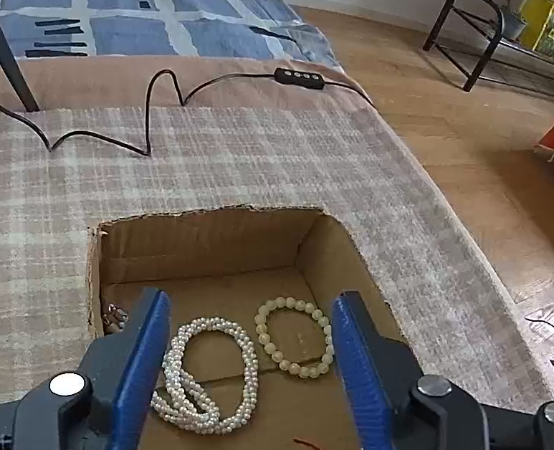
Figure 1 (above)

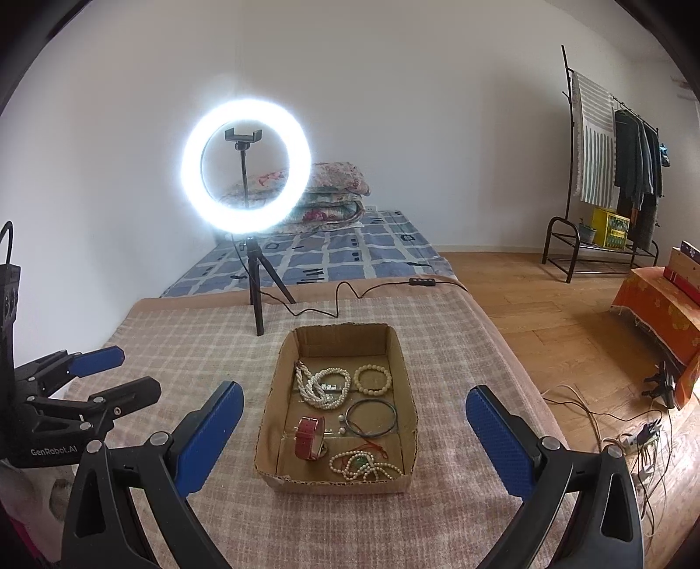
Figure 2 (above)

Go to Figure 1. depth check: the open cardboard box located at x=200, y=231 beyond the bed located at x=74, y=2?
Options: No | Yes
No
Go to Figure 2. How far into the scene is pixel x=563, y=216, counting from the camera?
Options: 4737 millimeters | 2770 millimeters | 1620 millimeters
1620 millimeters
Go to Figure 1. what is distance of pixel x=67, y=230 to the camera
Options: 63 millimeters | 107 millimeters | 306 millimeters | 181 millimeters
306 millimeters
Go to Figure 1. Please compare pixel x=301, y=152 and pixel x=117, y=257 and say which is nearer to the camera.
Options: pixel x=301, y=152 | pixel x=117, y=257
pixel x=117, y=257
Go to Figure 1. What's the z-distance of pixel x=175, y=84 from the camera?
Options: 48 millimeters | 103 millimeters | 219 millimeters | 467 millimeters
467 millimeters
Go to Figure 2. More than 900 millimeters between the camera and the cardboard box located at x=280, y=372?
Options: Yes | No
No
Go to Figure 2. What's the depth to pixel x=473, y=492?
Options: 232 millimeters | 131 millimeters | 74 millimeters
232 millimeters
